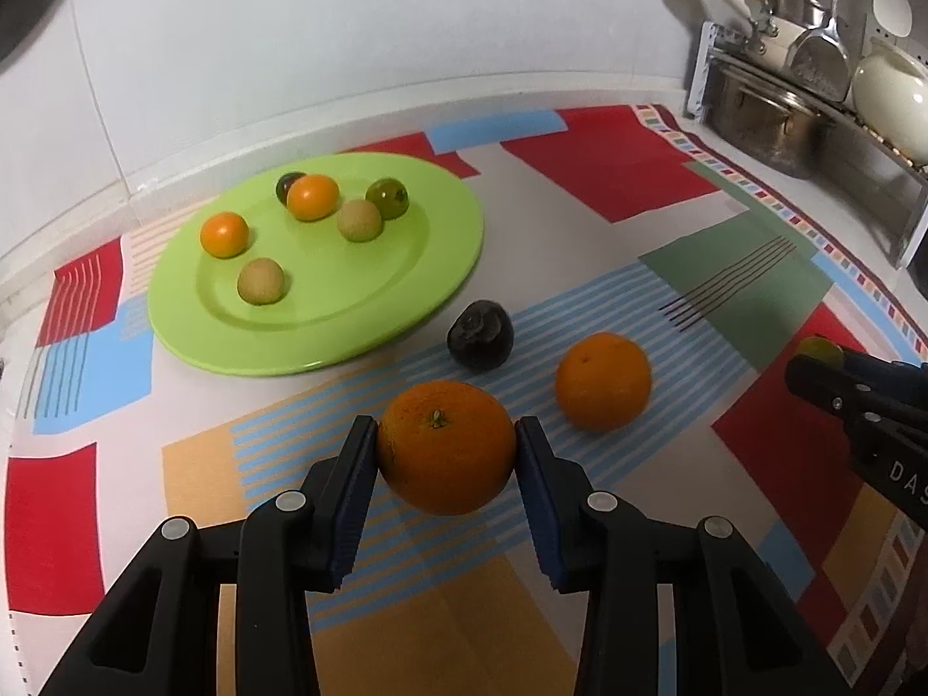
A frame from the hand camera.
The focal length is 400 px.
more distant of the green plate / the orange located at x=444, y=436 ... the green plate
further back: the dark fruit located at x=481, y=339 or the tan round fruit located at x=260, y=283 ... the tan round fruit
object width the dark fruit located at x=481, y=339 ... 1 inch
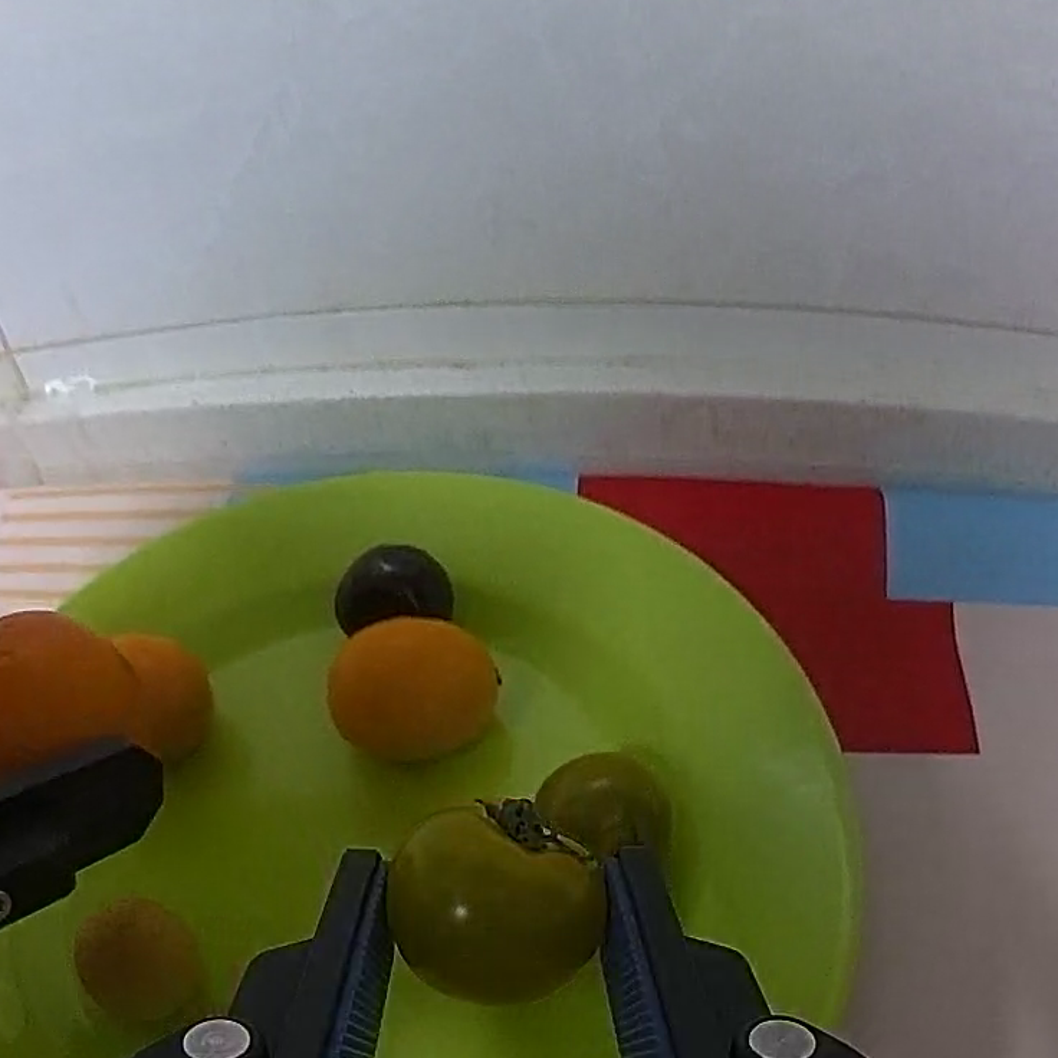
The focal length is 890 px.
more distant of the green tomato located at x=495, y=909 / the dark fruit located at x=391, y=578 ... the dark fruit
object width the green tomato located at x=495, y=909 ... 1 inch
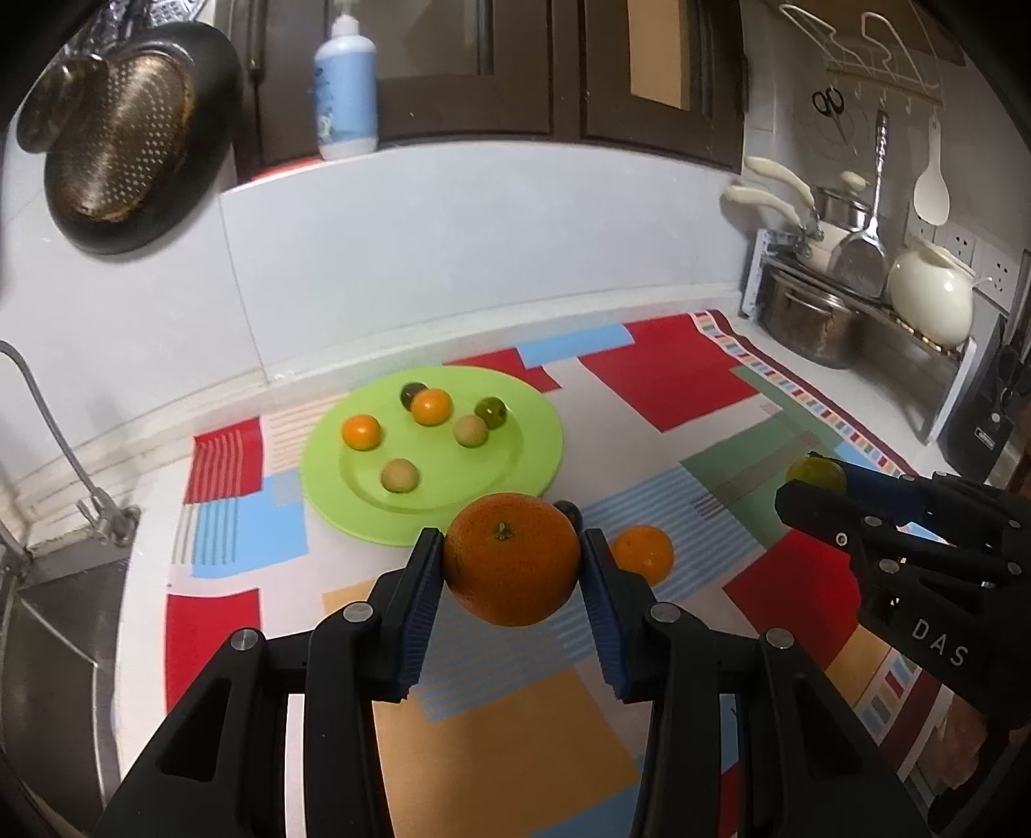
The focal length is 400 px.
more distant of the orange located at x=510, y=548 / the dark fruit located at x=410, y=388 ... the dark fruit
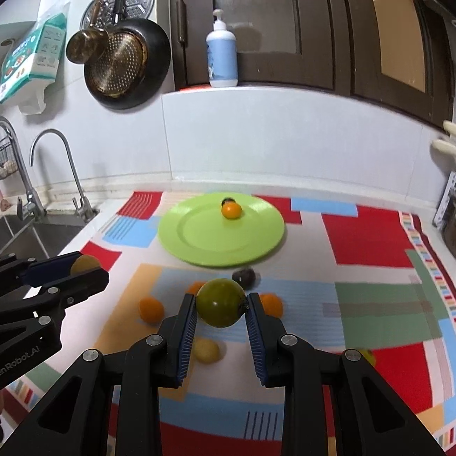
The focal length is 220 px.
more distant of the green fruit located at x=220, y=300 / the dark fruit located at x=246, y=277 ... the dark fruit
